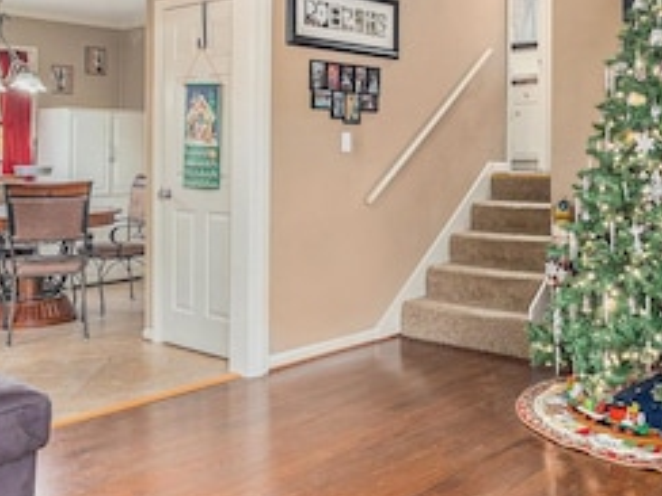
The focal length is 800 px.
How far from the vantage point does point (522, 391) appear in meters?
3.91

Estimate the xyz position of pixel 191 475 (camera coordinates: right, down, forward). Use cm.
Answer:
(-48, 80, 300)

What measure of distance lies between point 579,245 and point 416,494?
4.15 ft

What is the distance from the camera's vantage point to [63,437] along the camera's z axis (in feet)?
11.2

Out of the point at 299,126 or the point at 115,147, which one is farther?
the point at 115,147

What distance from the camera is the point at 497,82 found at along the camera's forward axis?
589 centimetres

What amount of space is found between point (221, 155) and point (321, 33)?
888 millimetres

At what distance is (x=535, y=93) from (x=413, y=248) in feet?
7.43

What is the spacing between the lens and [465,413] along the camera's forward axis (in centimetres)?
361

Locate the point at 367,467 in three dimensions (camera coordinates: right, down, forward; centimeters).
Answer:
(15, 80, 303)

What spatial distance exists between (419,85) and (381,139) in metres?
0.52

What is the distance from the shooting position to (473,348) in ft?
15.6

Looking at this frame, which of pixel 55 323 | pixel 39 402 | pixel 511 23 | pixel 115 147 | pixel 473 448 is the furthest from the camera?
pixel 115 147

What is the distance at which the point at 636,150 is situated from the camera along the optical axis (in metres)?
3.15

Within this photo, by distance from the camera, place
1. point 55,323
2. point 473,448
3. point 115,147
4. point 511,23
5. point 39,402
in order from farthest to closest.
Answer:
point 115,147, point 511,23, point 55,323, point 473,448, point 39,402

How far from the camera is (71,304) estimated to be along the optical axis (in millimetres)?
5857

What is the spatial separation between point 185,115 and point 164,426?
1.98 metres

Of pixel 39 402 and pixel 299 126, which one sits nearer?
pixel 39 402

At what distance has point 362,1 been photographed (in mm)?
4681

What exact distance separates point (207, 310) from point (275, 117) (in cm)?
120

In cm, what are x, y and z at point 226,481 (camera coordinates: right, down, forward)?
(-35, 81, 294)

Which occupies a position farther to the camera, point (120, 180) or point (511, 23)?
point (120, 180)

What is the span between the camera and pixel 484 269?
5101 mm
